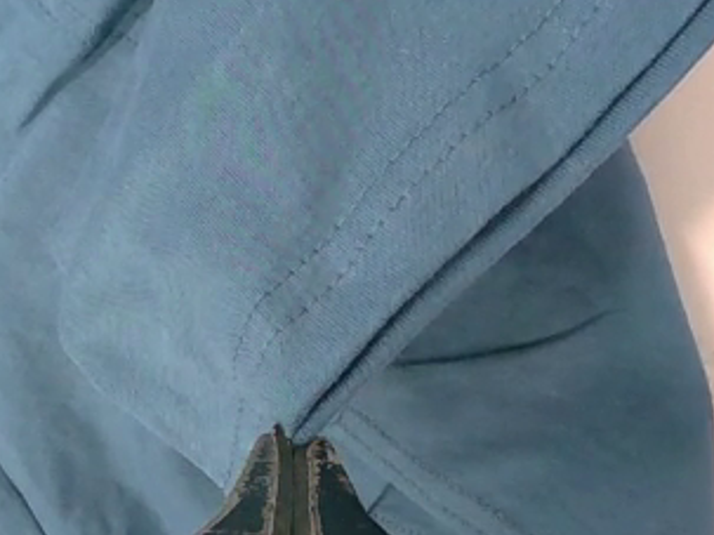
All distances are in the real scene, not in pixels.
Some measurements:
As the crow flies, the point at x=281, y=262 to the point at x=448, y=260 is 0.031 m.
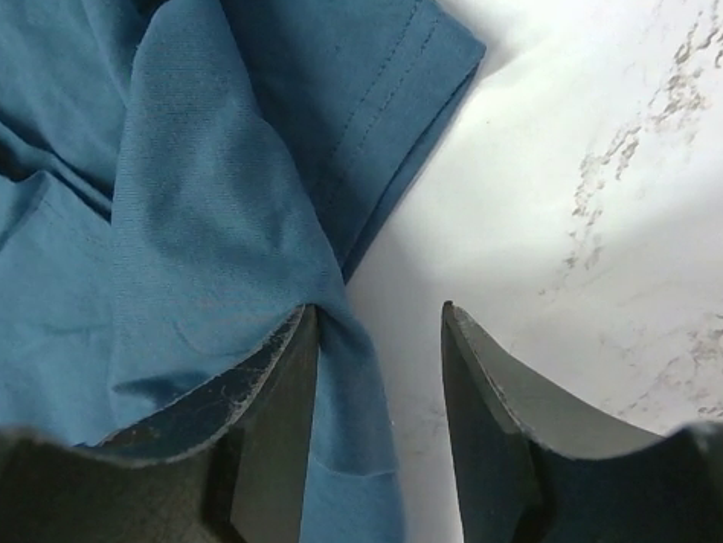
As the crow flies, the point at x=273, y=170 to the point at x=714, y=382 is 0.133 m.
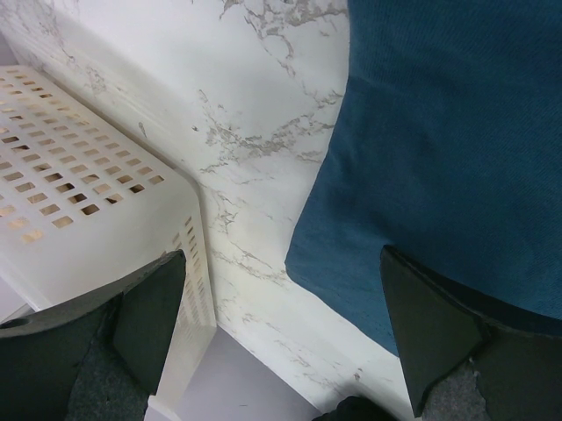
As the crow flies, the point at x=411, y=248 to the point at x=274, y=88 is 0.083 m.
